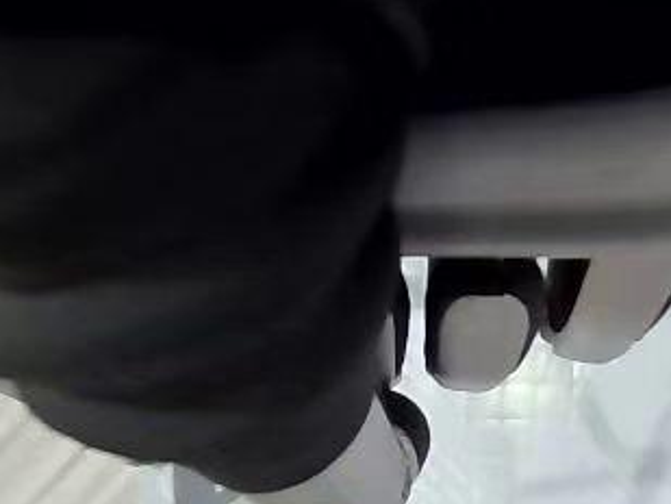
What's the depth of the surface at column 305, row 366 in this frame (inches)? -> Approximately 2.5 inches
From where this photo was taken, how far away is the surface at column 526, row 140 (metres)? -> Approximately 0.067 metres
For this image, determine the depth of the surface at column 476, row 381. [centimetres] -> Approximately 10.5 centimetres
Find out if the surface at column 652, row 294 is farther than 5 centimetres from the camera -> Yes
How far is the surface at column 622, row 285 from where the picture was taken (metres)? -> Approximately 0.092 metres
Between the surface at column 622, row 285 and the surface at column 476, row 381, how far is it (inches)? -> Approximately 1.1 inches
